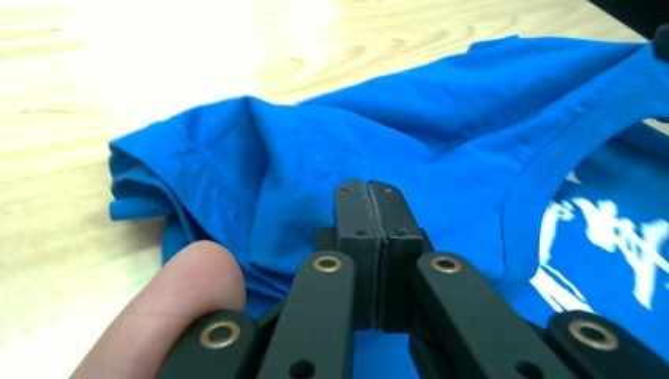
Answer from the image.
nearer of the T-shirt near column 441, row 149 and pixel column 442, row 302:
Pixel column 442, row 302
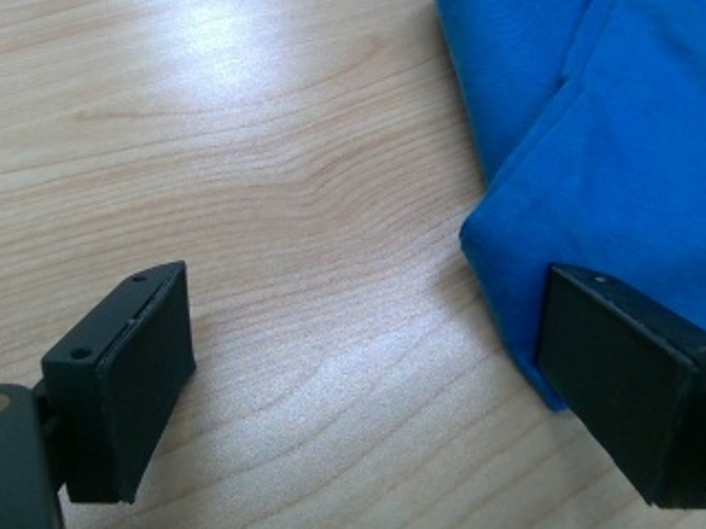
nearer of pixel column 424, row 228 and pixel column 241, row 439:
Pixel column 241, row 439
